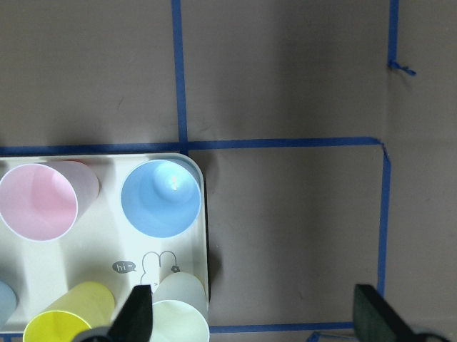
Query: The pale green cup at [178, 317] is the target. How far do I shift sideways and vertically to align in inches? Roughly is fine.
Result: Left by 3 in, then down by 6 in.
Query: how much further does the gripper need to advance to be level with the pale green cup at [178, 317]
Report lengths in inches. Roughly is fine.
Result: Approximately 9 in.
